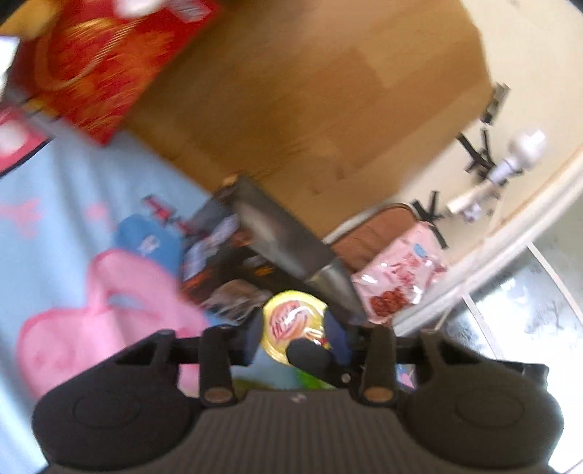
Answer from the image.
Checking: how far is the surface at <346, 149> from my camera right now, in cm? about 40.9 cm
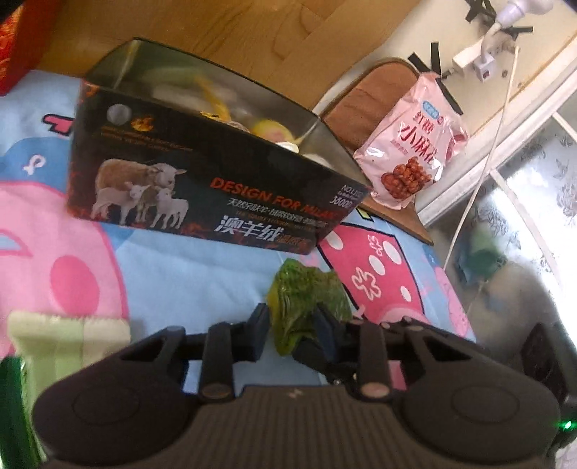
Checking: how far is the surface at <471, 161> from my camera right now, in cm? about 55.6 cm
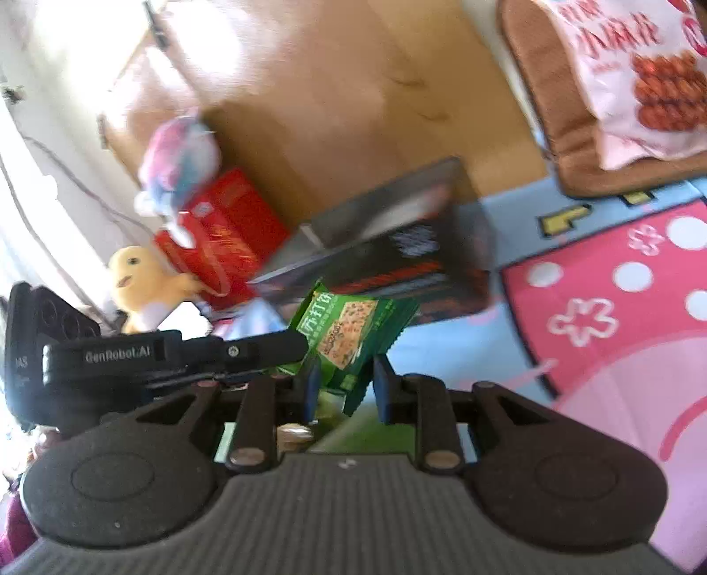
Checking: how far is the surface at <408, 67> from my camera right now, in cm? about 33.0 cm
